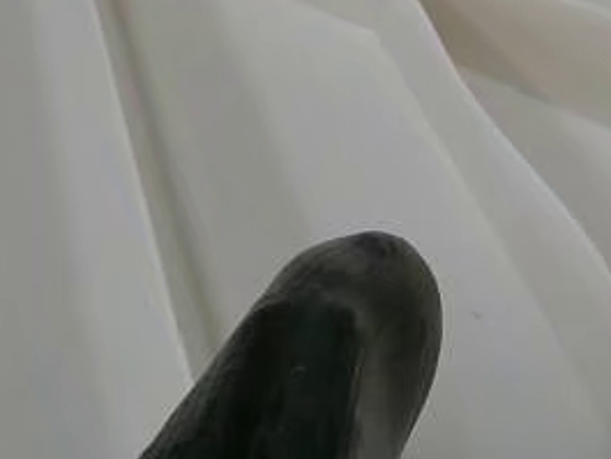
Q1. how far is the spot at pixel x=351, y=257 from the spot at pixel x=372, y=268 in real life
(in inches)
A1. Looks like 0.1 in.

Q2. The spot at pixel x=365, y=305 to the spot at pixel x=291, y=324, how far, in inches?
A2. My estimate is 0.3 in.

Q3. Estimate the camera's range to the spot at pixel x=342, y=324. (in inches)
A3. Estimated at 3.0 in.

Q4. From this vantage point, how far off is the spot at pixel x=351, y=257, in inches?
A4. Its depth is about 3.6 in.

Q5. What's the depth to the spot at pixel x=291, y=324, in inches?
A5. 3.0 in.

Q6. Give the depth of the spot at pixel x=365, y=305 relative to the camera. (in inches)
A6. 3.2 in or so.

